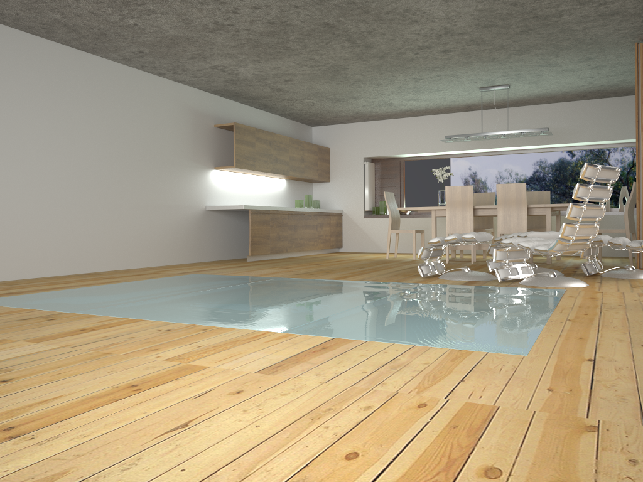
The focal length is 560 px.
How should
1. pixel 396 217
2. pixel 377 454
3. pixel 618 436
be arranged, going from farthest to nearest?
pixel 396 217 > pixel 618 436 > pixel 377 454

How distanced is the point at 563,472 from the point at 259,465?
627mm

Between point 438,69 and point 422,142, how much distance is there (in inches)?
118

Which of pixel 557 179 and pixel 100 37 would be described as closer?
pixel 100 37

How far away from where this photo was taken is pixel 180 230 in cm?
752

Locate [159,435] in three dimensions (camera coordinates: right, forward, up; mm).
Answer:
(-393, 1352, -514)

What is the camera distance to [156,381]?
1.82m

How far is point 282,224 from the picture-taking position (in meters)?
8.66

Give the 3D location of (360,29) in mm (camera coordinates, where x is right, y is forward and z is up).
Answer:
(382, 5503, 1930)

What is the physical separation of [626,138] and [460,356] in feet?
25.5

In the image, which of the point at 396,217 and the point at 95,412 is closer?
the point at 95,412

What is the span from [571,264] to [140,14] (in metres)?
5.68

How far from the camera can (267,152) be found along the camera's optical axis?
8.75m

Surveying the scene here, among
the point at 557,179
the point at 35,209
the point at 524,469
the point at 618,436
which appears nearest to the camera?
the point at 524,469

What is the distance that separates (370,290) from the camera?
14.1 feet

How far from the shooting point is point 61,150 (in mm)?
5883

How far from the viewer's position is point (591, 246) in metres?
5.48

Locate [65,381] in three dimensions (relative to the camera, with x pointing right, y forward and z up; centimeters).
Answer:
(-84, 184, -52)

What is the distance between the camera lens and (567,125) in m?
8.84

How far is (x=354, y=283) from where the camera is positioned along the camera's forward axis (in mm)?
4874

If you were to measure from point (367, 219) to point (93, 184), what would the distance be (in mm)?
5385

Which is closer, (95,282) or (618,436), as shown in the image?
(618,436)

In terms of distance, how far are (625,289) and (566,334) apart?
211cm
